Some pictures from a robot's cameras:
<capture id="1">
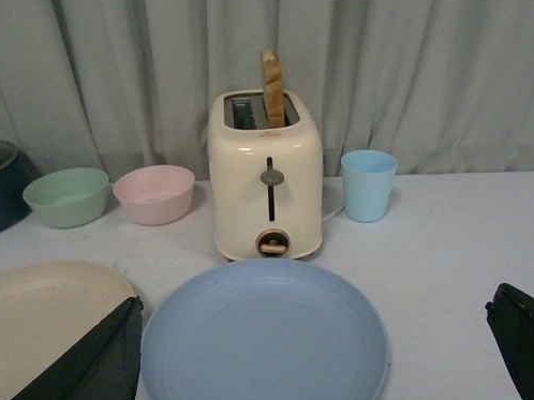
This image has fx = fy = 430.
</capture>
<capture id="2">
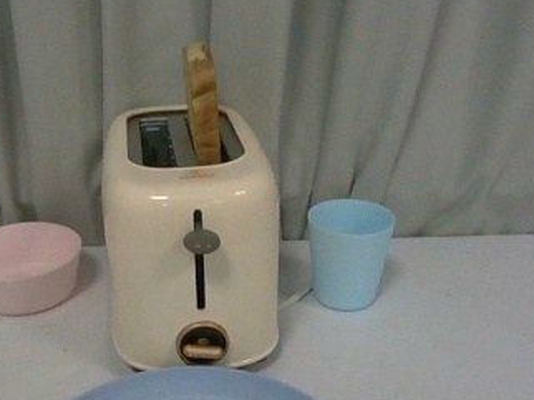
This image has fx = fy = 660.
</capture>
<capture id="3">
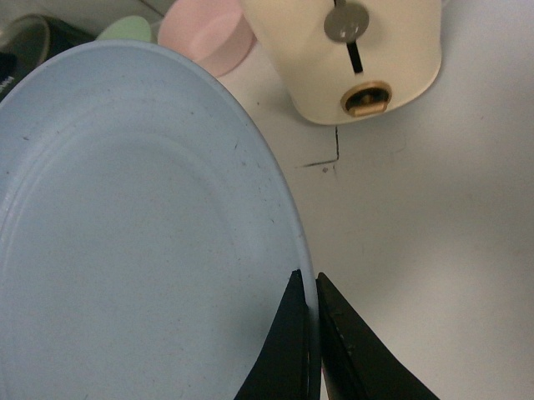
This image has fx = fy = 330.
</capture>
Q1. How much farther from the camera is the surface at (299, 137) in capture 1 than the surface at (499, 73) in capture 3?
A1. 20 cm

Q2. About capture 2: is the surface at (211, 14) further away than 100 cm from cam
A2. no

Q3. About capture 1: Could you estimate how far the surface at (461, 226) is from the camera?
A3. 60 cm

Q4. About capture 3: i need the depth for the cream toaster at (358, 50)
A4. 22 cm

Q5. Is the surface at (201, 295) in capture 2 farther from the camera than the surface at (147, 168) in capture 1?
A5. no

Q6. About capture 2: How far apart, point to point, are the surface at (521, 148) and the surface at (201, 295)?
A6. 40 cm

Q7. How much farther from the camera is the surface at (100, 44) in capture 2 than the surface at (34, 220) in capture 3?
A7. 42 cm

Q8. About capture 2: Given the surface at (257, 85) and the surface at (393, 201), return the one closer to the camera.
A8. the surface at (257, 85)

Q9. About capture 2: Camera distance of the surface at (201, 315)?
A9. 48 cm

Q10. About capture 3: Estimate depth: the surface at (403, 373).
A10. 6 cm

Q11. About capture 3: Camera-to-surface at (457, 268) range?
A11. 23 cm

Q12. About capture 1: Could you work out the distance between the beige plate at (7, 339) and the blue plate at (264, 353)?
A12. 26 cm

